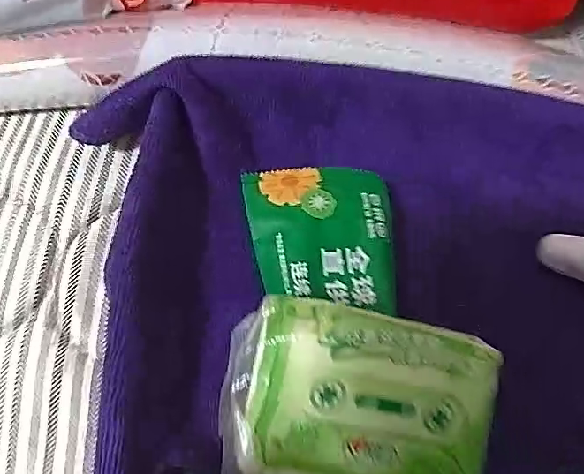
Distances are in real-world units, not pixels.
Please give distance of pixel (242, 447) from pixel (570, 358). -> 133 millimeters
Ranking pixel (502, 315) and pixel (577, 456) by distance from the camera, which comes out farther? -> Pixel (502, 315)
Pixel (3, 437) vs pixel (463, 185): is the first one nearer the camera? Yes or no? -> Yes
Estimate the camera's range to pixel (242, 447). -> 144 millimeters
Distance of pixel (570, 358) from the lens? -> 189 millimeters
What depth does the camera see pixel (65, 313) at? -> 197 millimeters
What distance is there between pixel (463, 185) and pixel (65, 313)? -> 172 millimeters
